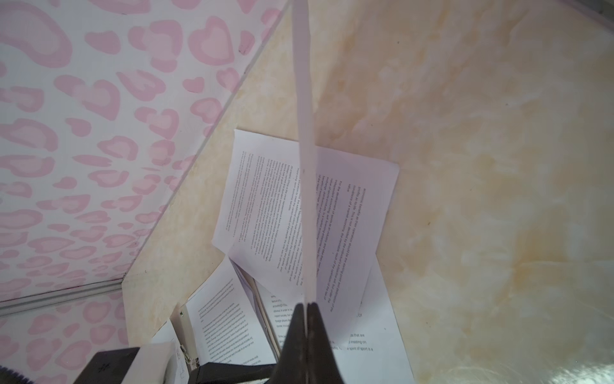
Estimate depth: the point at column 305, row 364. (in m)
0.064
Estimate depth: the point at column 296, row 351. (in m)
0.067
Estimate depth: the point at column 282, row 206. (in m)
0.318
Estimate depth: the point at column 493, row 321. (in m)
0.174
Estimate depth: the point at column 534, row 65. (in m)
0.167
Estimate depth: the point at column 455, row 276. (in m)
0.191
